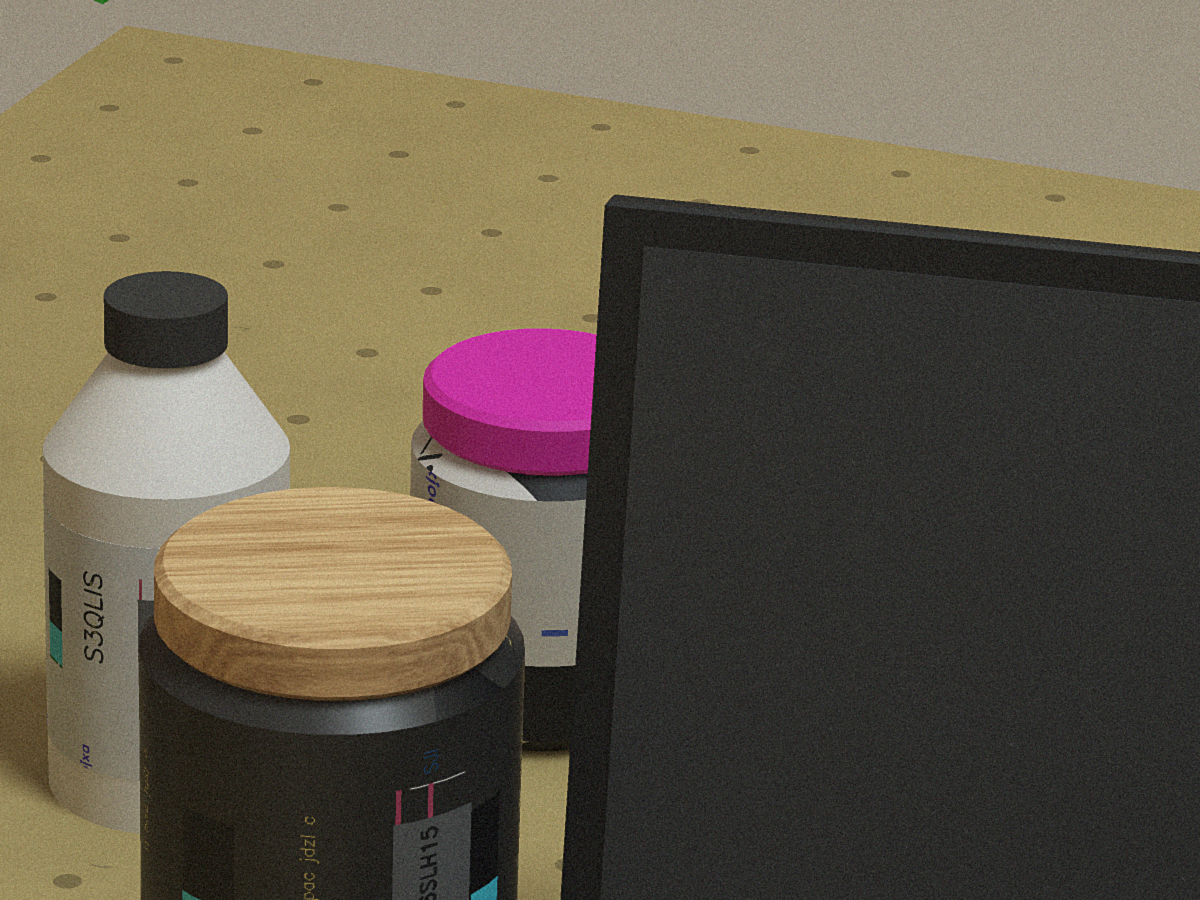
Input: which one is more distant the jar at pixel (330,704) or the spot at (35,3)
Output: the spot at (35,3)
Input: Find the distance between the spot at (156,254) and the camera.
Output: roughly 1.457 metres
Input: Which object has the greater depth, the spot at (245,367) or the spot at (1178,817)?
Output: the spot at (245,367)
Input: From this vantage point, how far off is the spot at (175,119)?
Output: roughly 1.571 metres
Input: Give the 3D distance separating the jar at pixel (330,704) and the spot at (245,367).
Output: roughly 0.471 metres
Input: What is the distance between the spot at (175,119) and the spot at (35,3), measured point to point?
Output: roughly 2.141 metres
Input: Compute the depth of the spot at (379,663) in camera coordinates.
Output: roughly 0.911 metres
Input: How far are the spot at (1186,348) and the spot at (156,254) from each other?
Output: roughly 0.593 metres
